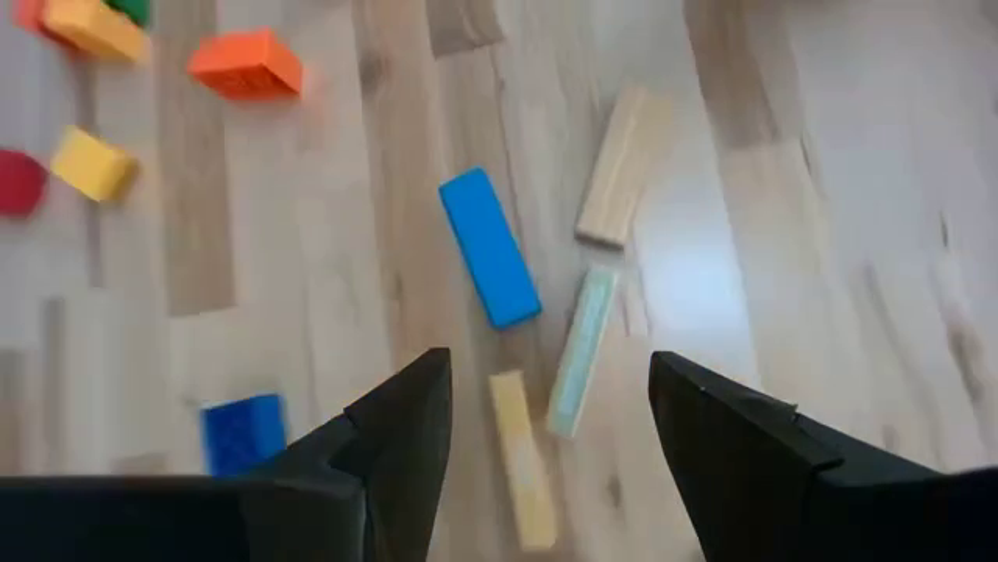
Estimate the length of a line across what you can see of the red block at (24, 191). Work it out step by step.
Actual span ≈ 3.9 cm
Endpoints: (24, 153), (24, 216)
Apparent span = 216 − 153 = 63 px
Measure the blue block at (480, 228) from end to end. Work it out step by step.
Actual span ≈ 7.7 cm
Endpoints: (459, 177), (519, 320)
Apparent span = √((519 − 459)² + (320 − 177)²) = 155 px
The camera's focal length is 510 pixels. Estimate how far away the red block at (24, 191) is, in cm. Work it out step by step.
Depth = focal length × actual span ÷ apparent span = 510 × 3.9 ÷ 63 = 31.6 cm
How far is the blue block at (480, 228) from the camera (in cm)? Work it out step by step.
Depth = focal length × actual span ÷ apparent span = 510 × 7.7 ÷ 155 = 25.3 cm
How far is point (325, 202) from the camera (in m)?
0.280
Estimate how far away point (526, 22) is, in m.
0.270
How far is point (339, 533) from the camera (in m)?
0.053
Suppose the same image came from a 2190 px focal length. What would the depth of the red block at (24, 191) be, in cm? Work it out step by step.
Depth = focal length × actual span ÷ apparent span = 2190 × 3.9 ÷ 63 = 135.6 cm
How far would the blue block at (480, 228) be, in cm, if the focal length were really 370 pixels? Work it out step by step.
Depth = focal length × actual span ÷ apparent span = 370 × 7.7 ÷ 155 = 18.4 cm
